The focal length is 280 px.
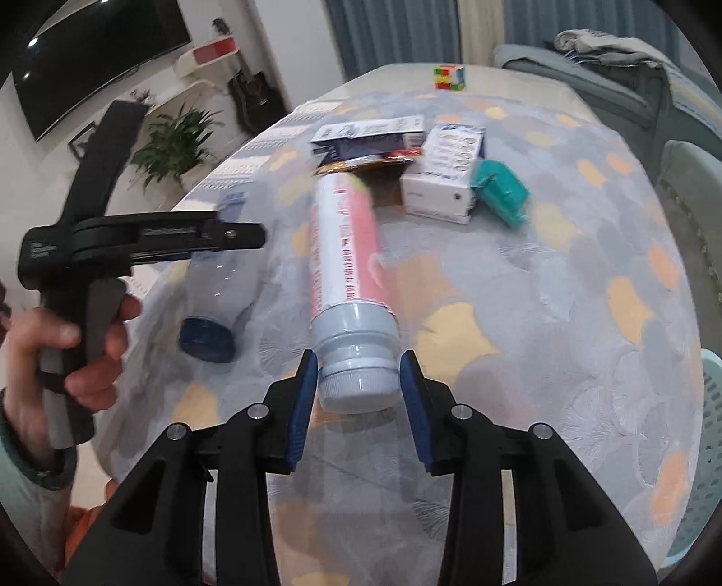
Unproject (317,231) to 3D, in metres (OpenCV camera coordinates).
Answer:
(-0.027, -0.038, 0.167)

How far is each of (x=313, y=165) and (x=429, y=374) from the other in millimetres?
283

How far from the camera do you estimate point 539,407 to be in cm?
12.1

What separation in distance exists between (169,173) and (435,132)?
62.51 inches

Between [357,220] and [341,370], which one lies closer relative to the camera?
[341,370]

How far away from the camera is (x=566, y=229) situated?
18.8 centimetres

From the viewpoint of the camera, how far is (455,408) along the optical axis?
2.97 inches

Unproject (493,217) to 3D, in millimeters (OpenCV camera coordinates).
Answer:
(112, -64, 210)

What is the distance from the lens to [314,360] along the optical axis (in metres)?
0.110

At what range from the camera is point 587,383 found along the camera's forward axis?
0.118 metres

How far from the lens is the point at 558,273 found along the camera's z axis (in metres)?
0.166

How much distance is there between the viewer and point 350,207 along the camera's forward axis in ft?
0.564

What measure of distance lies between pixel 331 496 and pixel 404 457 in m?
0.044

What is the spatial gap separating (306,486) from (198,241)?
0.144 metres

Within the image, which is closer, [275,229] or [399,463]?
[399,463]

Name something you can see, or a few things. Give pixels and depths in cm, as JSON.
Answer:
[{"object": "white-and-pink bottle", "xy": [348, 253], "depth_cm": 14.8}, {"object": "patterned table", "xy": [564, 316], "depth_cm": 14.7}]

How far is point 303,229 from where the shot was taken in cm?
24.6

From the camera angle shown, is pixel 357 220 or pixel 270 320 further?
pixel 270 320
